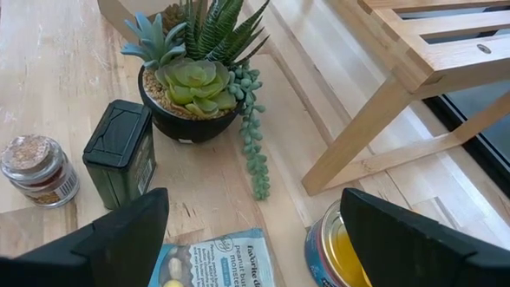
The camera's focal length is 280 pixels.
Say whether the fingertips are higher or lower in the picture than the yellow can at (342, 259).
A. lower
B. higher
B
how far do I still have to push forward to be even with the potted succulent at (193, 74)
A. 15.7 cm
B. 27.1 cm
A
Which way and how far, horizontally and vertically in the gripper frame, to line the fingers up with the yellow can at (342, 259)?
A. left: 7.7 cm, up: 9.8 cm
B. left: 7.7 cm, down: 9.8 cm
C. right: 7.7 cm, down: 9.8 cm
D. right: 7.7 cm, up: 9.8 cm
C
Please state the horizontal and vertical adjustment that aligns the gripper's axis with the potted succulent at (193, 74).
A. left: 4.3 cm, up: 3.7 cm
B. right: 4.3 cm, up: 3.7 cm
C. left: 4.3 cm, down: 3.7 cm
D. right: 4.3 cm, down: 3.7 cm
A
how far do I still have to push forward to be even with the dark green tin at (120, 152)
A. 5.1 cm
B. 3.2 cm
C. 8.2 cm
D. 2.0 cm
C
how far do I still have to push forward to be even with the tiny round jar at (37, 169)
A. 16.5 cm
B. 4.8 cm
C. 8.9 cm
C
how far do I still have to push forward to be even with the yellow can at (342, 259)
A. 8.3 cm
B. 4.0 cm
A
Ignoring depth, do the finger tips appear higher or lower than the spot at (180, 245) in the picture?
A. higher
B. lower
A
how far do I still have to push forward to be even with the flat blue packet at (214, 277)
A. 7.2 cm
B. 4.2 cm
A
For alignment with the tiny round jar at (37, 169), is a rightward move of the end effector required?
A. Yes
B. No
B
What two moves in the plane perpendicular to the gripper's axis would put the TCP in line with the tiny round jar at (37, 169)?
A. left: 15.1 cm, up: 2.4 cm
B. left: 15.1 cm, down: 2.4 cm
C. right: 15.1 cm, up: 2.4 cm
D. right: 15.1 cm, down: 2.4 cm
B
